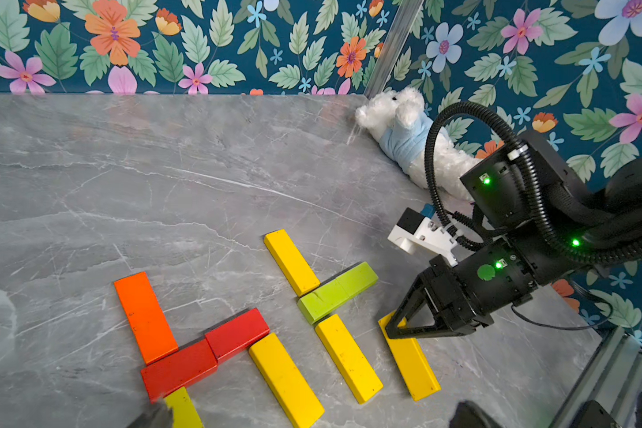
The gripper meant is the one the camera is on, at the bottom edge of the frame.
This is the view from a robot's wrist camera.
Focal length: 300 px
Prompt: Looking at this frame, how far are the fingertips from the building blocks located at (285, 380)?
Response: 21.4 cm

